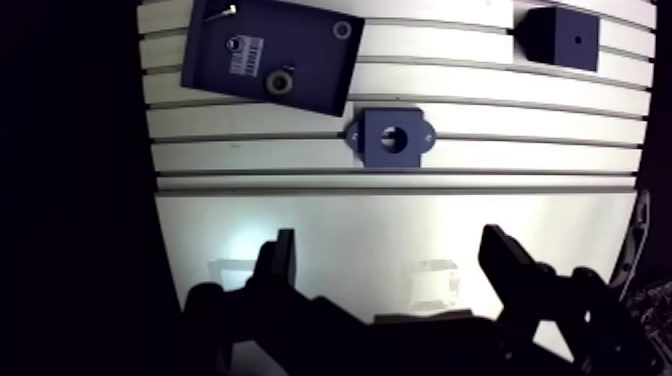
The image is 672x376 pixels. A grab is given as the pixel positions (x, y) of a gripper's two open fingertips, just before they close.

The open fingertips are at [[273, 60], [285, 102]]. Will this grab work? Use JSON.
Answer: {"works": true}

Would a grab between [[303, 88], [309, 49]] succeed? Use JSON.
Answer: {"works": false, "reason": "misses"}

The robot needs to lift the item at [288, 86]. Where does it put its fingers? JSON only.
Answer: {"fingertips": [[271, 62], [293, 100]]}

